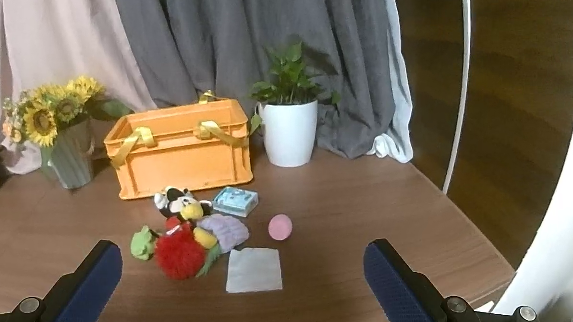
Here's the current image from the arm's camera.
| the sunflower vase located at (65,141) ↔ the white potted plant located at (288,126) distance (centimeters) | 51.3 |
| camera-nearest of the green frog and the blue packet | green frog |
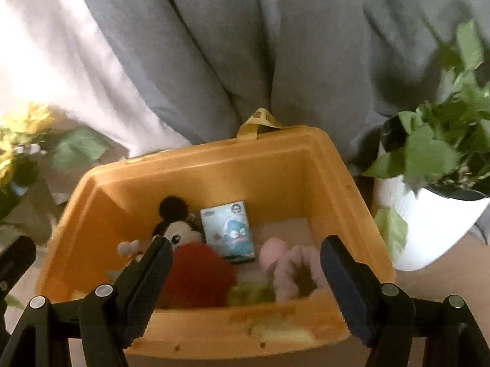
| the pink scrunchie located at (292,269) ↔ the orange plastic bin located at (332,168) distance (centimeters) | 10.3 |
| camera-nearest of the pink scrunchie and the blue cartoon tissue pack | pink scrunchie |
